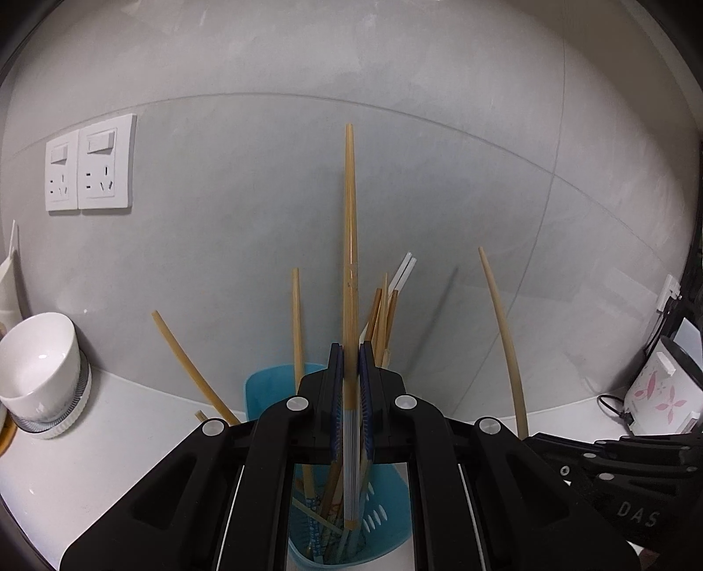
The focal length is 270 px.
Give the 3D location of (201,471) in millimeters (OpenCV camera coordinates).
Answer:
(-36, 45, 48)

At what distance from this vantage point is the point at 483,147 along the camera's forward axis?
17.8 centimetres

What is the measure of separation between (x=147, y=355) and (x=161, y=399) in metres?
0.070

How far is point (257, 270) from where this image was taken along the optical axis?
0.702 feet

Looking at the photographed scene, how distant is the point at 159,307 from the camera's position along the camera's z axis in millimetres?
224

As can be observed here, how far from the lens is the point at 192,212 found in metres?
0.188

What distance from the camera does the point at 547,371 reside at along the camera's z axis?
0.303 meters

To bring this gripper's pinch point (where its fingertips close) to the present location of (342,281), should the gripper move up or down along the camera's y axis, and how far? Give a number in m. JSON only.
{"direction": "up", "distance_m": 0.041}

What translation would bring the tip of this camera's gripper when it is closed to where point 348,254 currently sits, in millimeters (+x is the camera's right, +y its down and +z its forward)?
(0, -53, 8)

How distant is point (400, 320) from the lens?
0.799 ft

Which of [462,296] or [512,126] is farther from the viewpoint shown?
[462,296]

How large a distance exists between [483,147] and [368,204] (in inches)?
4.27

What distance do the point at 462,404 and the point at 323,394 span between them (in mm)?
298

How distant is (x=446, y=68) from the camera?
0.486ft

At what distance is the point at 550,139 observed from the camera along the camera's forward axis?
171 millimetres

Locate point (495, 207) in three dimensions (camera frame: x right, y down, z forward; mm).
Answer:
(126, -70, 201)

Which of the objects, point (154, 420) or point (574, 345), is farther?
point (574, 345)

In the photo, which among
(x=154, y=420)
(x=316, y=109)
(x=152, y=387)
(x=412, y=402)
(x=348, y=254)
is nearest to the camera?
(x=412, y=402)

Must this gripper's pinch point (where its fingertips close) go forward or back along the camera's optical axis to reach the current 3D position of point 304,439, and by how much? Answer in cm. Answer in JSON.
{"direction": "back", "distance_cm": 6.3}

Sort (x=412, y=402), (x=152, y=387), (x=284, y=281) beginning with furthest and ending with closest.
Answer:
(x=152, y=387)
(x=284, y=281)
(x=412, y=402)

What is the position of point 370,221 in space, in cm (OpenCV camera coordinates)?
(1.7, -5.2, 20.3)

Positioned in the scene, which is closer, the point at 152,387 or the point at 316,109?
the point at 316,109

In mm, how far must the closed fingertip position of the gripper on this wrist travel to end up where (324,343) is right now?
121

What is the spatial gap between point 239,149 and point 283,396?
203 mm

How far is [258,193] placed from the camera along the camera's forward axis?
0.187 metres

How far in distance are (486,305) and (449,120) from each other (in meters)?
0.174

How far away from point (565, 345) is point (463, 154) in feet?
0.986
